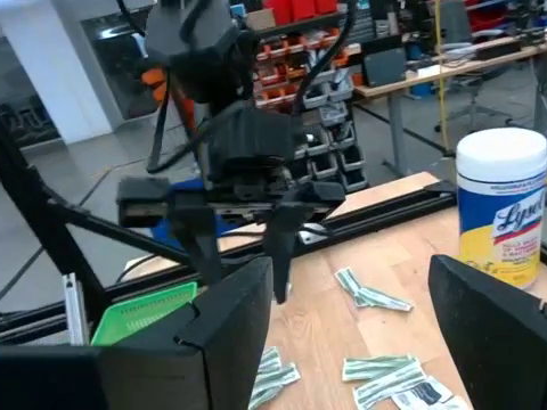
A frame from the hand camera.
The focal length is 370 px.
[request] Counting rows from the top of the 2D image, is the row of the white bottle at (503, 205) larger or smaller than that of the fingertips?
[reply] The row number is smaller for the white bottle at (503, 205).
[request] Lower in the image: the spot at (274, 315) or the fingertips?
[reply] The spot at (274, 315) is lower in the image.
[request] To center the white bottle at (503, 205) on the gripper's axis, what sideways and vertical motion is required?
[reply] Shift 22.0 cm to the right and 10.1 cm down.
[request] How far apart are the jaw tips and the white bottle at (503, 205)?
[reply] Close to 40.9 cm.
